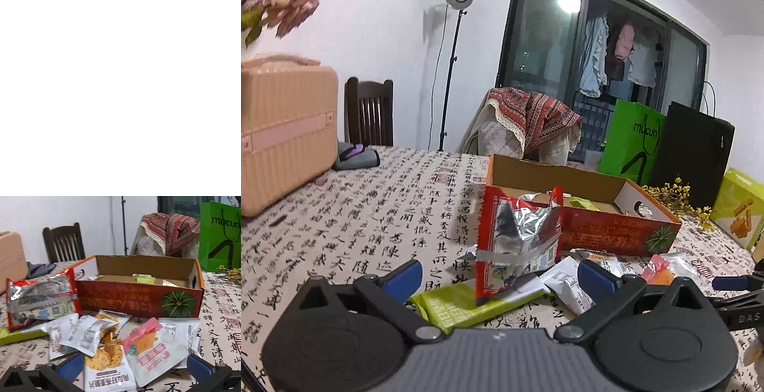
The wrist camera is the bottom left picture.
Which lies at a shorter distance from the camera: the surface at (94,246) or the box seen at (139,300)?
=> Pretty sure it's the box seen at (139,300).
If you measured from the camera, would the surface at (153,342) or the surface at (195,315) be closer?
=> The surface at (153,342) is nearer.
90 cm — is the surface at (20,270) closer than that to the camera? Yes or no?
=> Yes
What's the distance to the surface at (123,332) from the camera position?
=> Somewhere near 26.2 cm.
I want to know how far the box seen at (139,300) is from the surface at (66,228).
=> About 109.3 cm apart.
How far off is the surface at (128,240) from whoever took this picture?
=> Around 181.2 cm.
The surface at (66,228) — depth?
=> It's roughly 111.8 cm from the lens.
